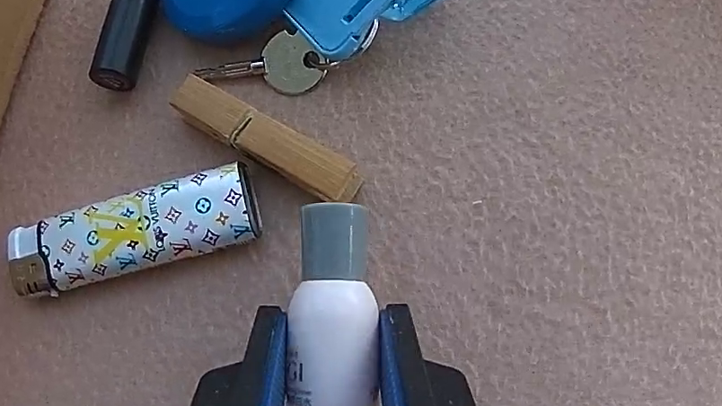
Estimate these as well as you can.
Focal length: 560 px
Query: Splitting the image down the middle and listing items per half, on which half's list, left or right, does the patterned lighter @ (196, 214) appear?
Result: left
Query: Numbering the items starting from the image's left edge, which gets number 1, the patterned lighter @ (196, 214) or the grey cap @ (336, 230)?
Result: the patterned lighter
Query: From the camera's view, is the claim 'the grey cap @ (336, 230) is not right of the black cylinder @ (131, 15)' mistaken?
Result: yes
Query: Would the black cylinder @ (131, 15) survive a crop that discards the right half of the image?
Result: yes
